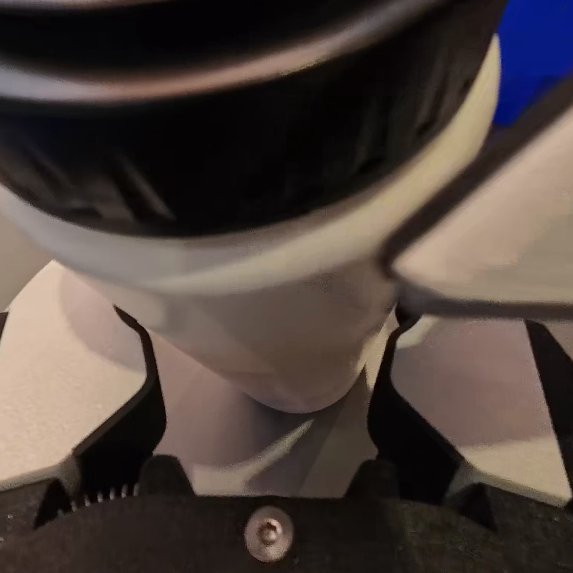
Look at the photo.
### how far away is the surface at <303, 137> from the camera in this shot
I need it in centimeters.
3.1cm.

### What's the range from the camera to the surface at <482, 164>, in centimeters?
4.3cm.

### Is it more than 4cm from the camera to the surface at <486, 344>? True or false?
True.

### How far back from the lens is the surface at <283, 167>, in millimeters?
Maybe 33mm.

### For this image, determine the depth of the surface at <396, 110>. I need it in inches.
Somewhere near 1.3in.

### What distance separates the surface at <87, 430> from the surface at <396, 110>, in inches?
I get 2.5in.

